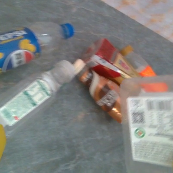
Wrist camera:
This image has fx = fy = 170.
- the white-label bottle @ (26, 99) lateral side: left
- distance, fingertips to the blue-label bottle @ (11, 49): 0.199 m
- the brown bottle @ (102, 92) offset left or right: right 0.025 m
